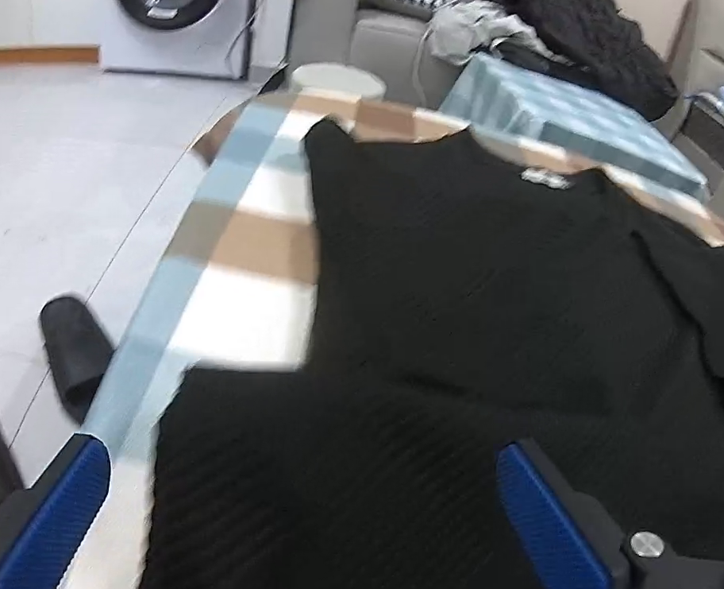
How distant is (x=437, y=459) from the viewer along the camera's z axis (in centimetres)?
17.7

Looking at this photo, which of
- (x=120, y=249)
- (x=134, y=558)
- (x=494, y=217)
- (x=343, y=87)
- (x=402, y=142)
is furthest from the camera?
(x=343, y=87)

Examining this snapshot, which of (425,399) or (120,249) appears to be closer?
(425,399)

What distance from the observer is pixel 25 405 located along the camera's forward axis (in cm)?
66.6

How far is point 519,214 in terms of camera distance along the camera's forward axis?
374mm

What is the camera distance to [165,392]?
0.214m

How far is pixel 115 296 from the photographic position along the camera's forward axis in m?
0.905

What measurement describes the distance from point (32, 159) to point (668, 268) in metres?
1.564

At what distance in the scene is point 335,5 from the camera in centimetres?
146.8

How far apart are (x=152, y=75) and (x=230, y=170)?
1.831m

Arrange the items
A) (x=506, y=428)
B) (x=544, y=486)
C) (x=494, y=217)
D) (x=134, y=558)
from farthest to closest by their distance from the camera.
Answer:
(x=494, y=217), (x=506, y=428), (x=134, y=558), (x=544, y=486)

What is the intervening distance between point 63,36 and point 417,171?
2.246 m

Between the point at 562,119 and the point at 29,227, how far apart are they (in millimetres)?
1349

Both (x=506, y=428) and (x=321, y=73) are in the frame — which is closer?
(x=506, y=428)

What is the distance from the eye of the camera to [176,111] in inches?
62.25

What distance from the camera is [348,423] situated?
171 mm

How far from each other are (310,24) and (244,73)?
0.471 metres

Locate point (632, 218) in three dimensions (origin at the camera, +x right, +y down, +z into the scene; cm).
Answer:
(28.0, -7.6, 44.3)

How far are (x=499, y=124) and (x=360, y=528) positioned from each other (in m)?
1.281

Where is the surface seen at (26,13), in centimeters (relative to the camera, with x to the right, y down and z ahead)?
(-153.9, -136.9, 163.0)

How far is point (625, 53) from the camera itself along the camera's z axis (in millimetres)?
1545

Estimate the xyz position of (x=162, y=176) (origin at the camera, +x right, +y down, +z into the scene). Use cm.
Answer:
(-55.2, -33.3, 126.1)
